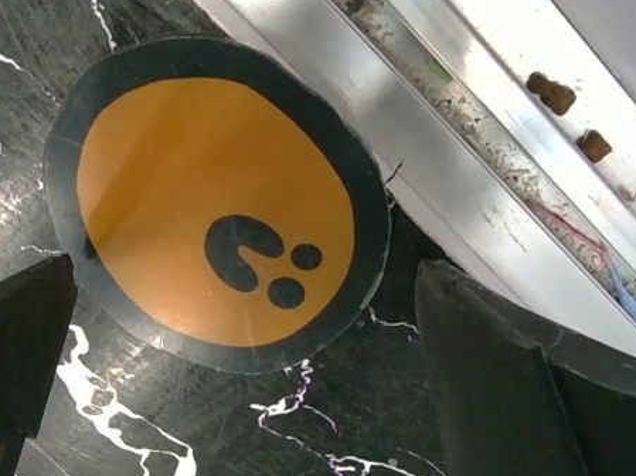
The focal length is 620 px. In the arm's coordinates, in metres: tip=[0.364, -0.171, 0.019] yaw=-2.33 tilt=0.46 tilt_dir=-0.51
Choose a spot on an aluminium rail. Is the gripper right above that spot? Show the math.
Aluminium rail: at (408, 34)
Going straight down, the gripper lands at: (242, 256)
Error right in the picture ≈ 0.038 m
Error up in the picture ≈ 0.051 m
Picture right, in the arm's axes = (cos(yaw), sin(yaw)) = (cos(-2.33), sin(-2.33)) = (-0.688, -0.725)
Picture up, in the arm's axes = (-sin(yaw), cos(yaw)) = (0.725, -0.688)
Move = error right × picture right + error up × picture up = 0.038 × (-0.688, -0.725) + 0.051 × (0.725, -0.688) = (0.011, -0.063) m
Goal = tip + move = (0.364, -0.171) + (0.011, -0.063) = (0.375, -0.234) m
Distance to move = √(0.011² + (-0.063)²) = 0.064 m
Lined up (within 0.02 m)? 0.064 ≥ 0.02, so no
